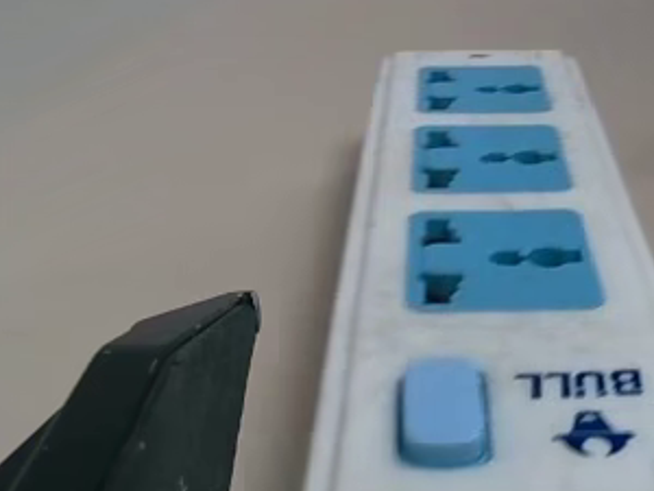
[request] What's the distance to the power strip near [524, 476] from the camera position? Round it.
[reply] ~12 cm
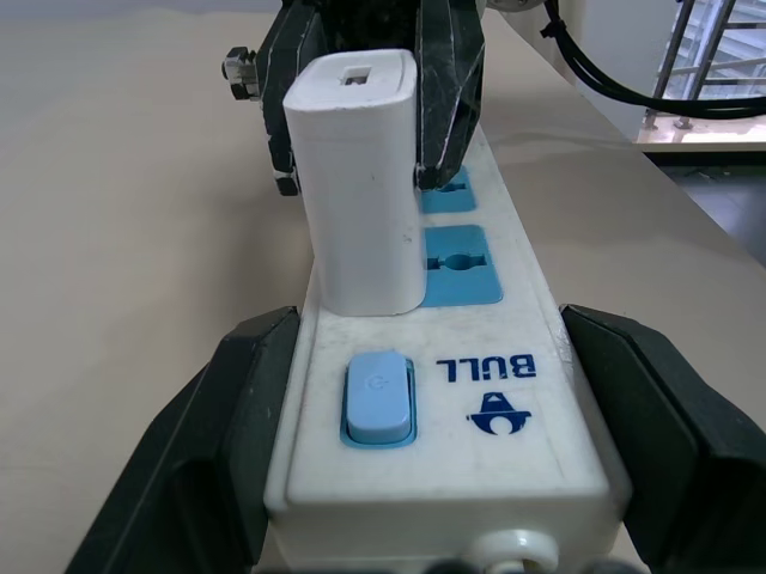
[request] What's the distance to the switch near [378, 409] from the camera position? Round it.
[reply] ~8 cm
